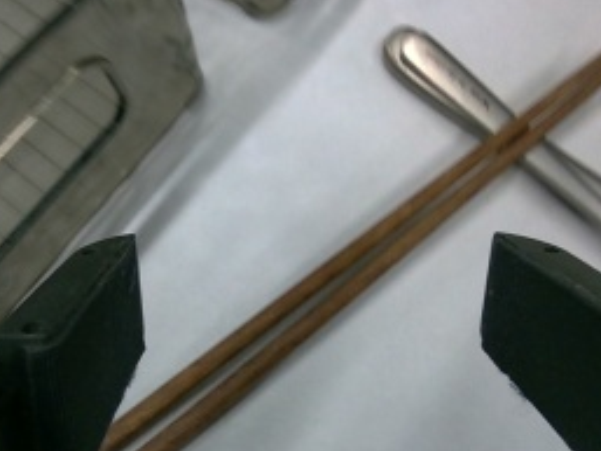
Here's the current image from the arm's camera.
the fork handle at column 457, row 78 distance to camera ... 183 mm
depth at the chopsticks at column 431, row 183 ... 167 mm
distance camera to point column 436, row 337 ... 167 mm
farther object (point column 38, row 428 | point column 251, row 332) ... point column 251, row 332
